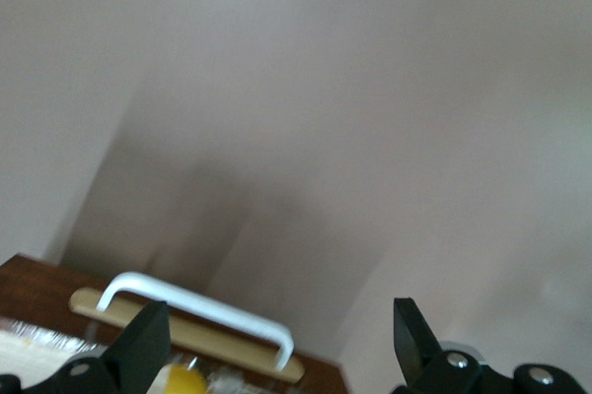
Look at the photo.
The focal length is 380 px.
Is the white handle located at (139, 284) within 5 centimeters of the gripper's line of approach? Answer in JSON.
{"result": false}
